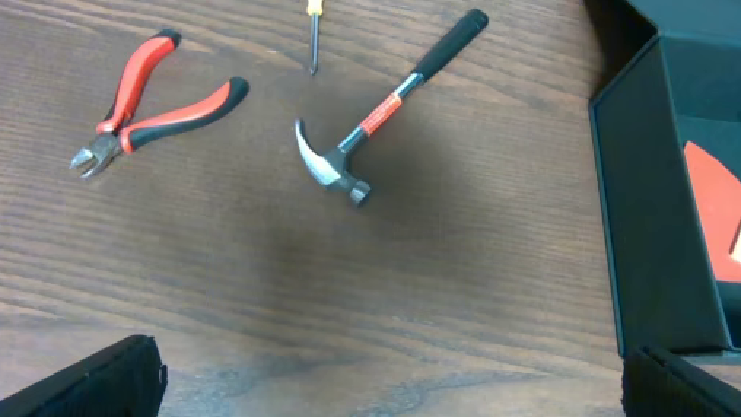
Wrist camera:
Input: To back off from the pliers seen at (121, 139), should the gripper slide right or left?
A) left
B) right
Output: B
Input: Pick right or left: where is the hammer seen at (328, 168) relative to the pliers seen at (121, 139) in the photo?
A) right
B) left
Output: A
